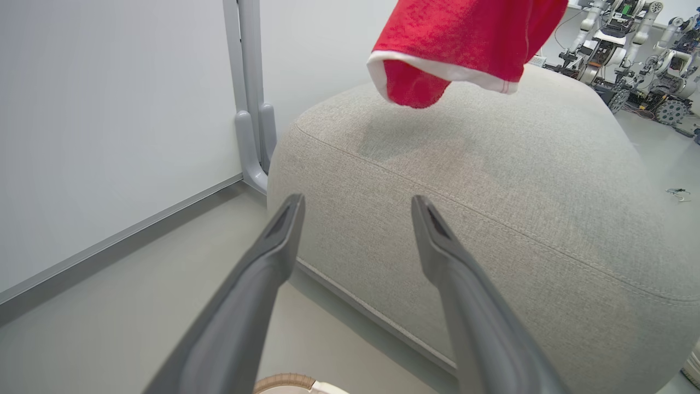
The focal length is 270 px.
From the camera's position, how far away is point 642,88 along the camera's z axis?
2202 mm

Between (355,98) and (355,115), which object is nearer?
(355,115)

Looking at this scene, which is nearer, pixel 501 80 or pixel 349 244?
pixel 501 80

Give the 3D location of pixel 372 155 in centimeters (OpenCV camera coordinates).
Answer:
(2.8, -4.2, 33.2)

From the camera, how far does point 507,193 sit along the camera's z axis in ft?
0.93

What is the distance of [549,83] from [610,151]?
0.40m

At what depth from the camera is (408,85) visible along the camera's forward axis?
0.972 feet

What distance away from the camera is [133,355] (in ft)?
1.31

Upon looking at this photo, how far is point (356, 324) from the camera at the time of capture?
49.3 cm

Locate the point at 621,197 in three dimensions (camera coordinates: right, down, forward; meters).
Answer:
(0.305, 0.010, 0.287)

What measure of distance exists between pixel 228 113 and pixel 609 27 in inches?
112.23

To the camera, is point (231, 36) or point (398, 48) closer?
point (398, 48)

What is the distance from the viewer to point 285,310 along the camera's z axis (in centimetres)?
49.5

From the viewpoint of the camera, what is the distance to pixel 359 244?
0.35 m

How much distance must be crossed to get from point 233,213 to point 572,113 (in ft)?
2.48

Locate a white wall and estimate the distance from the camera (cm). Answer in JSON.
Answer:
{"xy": [109, 109], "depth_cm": 39.8}

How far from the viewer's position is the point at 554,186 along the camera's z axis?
0.954 feet

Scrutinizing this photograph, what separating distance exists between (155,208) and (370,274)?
0.46 metres
